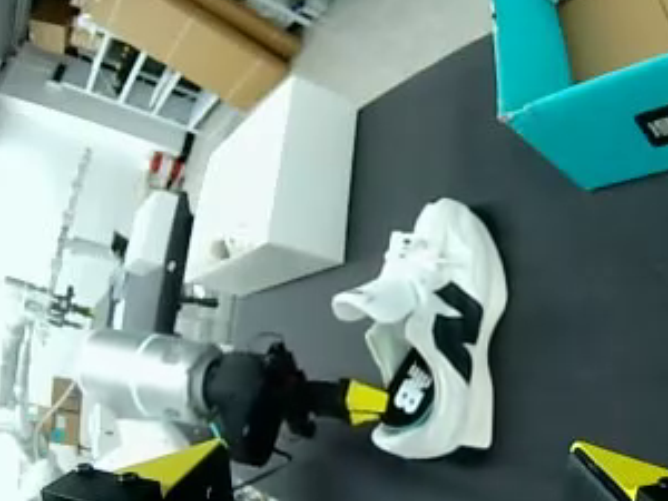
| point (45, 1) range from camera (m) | 3.72 |
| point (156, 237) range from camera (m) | 1.88 |
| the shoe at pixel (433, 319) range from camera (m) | 0.45 |
